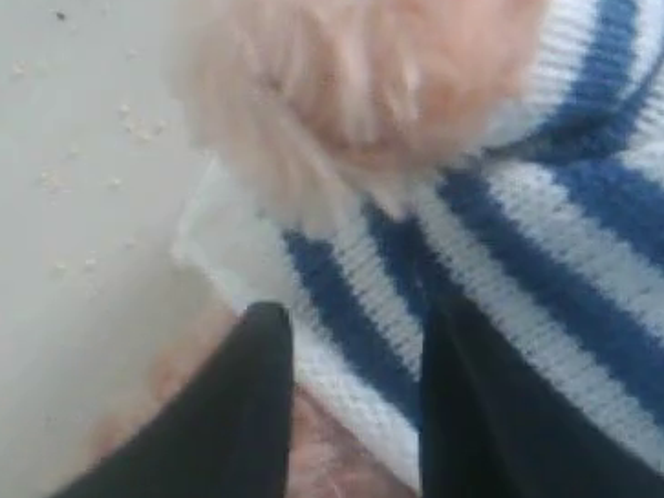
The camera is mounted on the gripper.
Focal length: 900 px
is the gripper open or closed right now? it's open, with a gap between the two dark fingers.
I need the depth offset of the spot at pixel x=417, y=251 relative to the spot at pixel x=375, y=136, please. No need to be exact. ~3 centimetres.
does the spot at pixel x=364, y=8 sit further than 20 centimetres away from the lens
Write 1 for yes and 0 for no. 0
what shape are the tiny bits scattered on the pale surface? small specks, like crumbs
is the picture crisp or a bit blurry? a bit blurry
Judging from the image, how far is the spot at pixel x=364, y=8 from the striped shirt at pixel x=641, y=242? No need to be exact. ~5 centimetres.
